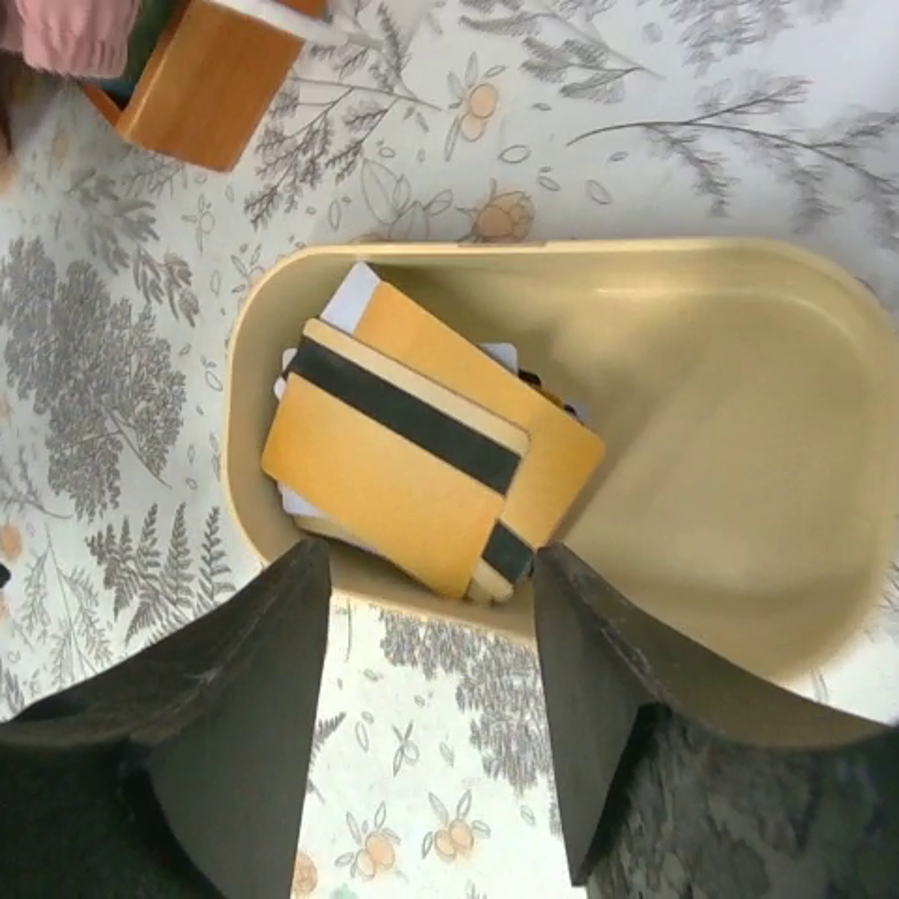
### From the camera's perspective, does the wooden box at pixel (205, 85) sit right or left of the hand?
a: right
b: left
b

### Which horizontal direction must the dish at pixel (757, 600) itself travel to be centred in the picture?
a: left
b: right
a

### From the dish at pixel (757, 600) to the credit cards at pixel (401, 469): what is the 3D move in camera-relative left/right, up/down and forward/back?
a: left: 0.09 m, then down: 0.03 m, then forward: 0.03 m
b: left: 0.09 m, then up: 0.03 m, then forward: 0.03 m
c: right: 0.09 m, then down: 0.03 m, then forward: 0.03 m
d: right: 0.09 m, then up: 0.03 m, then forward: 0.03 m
b

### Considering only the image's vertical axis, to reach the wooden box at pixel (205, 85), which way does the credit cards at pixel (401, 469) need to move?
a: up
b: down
a

